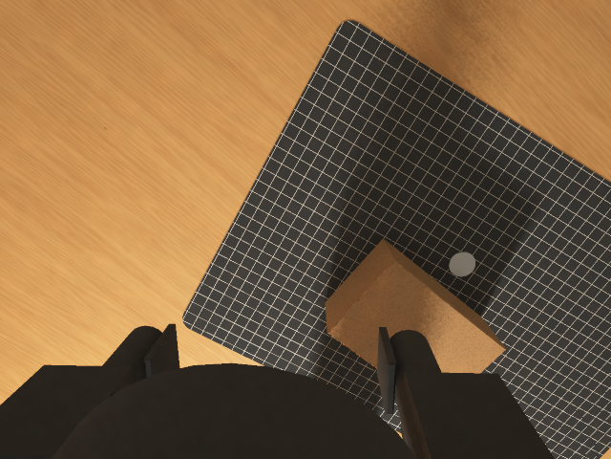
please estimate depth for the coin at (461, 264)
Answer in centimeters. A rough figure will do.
33

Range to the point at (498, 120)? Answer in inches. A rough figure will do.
12

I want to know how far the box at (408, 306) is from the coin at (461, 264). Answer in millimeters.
70

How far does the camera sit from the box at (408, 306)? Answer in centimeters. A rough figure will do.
29

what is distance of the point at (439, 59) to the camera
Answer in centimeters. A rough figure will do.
29

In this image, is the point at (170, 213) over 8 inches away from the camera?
Yep.

